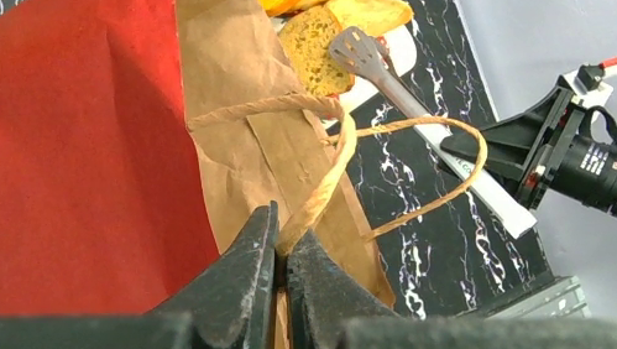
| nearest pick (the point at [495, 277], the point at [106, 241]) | The point at [106, 241]. |
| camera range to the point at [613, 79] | 29.1 inches. |
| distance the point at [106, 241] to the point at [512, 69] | 31.0 inches. |
